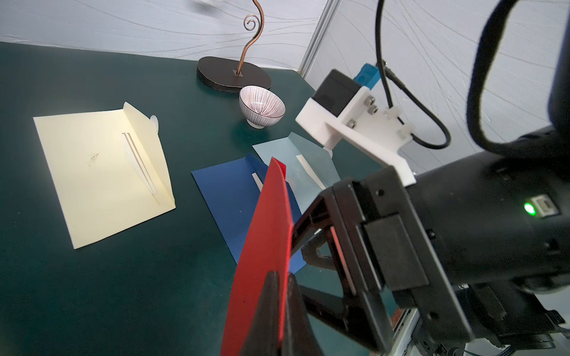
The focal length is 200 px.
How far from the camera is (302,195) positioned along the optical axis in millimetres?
403

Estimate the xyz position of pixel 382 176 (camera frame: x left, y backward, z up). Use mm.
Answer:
(-45, -88, -2)

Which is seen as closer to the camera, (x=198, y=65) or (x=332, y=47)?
(x=198, y=65)

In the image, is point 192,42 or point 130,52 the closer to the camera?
point 130,52

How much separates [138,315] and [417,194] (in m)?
0.280

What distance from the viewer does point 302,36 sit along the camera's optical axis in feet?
2.386

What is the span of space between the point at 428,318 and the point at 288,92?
664 mm

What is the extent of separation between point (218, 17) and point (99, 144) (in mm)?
429

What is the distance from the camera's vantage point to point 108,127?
33.2cm

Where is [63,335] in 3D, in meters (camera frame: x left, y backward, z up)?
(0.202, -0.185, -0.143)

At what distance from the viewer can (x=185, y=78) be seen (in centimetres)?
49.9

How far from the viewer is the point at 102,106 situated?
0.355 meters

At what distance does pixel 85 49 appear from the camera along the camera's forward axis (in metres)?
0.424

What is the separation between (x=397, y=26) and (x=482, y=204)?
67.6cm

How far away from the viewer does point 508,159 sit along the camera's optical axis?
0.275 ft

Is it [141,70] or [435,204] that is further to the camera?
[141,70]

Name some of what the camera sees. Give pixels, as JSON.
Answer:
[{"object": "red envelope", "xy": [265, 234]}]

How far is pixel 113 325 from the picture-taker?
200mm
